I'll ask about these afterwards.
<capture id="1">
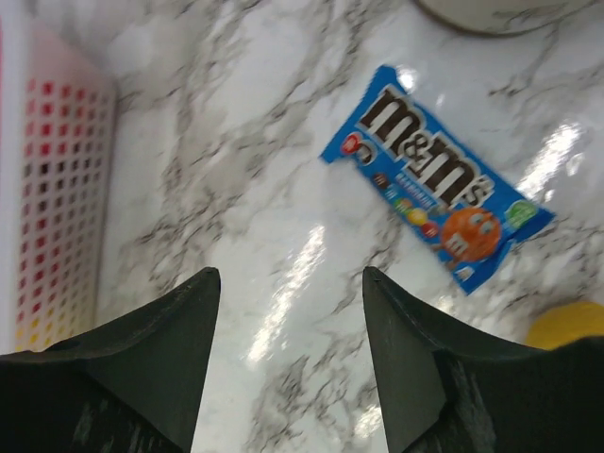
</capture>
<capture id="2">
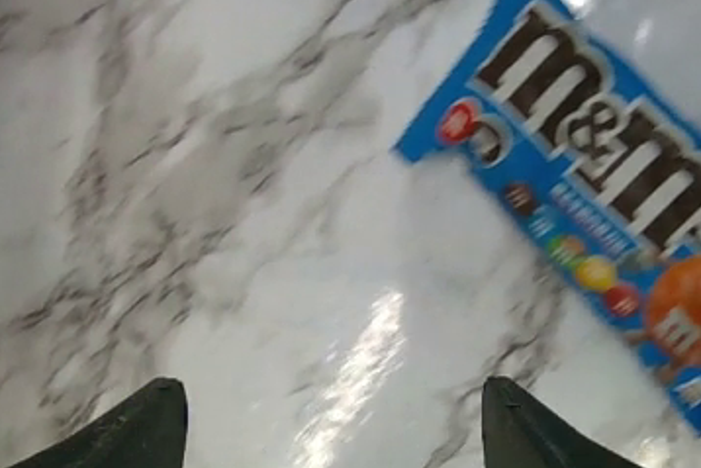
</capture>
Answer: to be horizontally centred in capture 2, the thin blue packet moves left.
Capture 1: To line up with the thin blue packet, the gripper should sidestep right.
